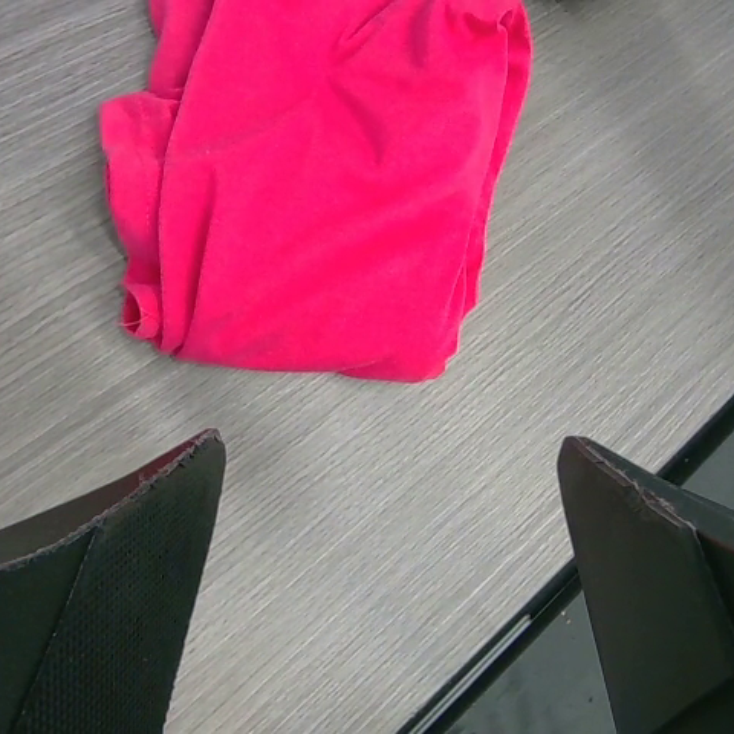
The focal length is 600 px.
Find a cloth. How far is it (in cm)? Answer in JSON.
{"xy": [305, 161], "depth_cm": 26.1}
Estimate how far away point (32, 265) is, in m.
0.261
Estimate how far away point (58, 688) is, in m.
0.075
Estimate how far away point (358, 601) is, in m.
0.314
